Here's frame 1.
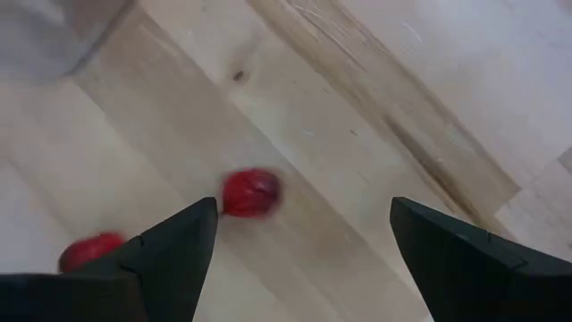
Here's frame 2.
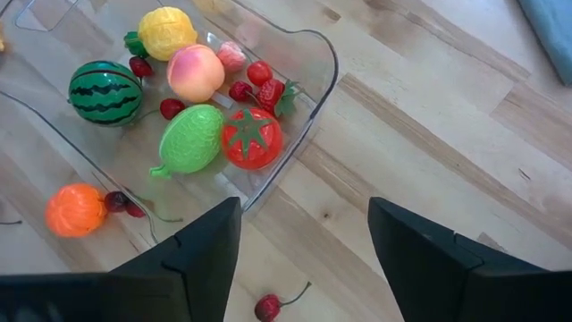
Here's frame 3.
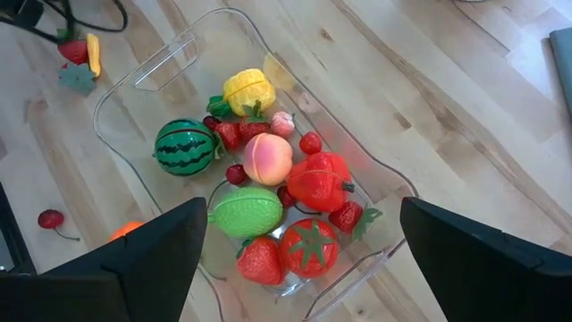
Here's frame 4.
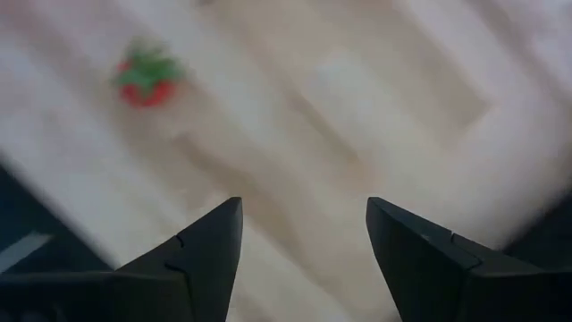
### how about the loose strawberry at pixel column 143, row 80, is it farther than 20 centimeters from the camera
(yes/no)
no

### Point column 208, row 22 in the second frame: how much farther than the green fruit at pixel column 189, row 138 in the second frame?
7.0 centimeters

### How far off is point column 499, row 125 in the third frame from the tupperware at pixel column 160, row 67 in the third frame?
41.2 centimeters

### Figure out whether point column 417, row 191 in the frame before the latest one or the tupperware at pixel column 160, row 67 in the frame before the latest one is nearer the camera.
point column 417, row 191 in the frame before the latest one

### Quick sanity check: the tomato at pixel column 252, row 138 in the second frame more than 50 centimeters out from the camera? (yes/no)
no

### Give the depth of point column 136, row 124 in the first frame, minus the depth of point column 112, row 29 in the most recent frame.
-7.3 centimeters

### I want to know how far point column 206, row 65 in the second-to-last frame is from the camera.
37.6 centimeters

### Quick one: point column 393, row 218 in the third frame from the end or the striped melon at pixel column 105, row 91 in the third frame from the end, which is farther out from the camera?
the striped melon at pixel column 105, row 91 in the third frame from the end

